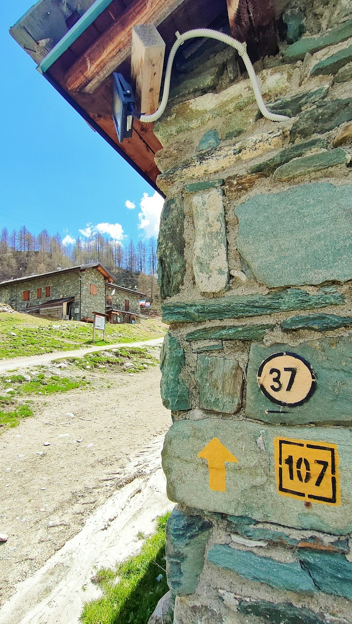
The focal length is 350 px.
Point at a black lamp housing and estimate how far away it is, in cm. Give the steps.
Pixel: (122, 107)
Edges: (120, 74), (121, 141)
Size in the image = √((121 - 120)² + (141 - 74)²) = 67 px
Real size ≈ 20.6 cm
Distance = focal length × real size / size in the image = 350 × 20.6 / 67 = 107.6 cm
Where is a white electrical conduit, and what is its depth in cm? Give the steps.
Pixel: (218, 38)
Edges: (167, 65), (289, 118)
Size in the image = √((289 - 167)² + (118 - 65)²) = 133 px
Real size ≈ 36.1 cm
Distance = focal length × real size / size in the image = 350 × 36.1 / 133 = 95.0 cm
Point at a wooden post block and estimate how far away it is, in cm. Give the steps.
Pixel: (146, 66)
Edges: (146, 24), (148, 114)
Size in the image = √((148 - 146)² + (114 - 24)²) = 90 px
Real size ≈ 25.7 cm
Distance = focal length × real size / size in the image = 350 × 25.7 / 90 = 99.9 cm
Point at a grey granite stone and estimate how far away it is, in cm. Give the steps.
Pixel: (219, 383)
Edges: (208, 356), (230, 413)
Size in the image = √((230 - 208)² + (413 - 356)²) = 61 px
Real size ≈ 15.4 cm
Distance = focal length × real size / size in the image = 350 × 15.4 / 61 = 88.4 cm
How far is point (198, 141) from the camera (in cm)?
106.6
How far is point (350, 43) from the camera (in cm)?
86.4
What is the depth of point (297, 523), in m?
0.741
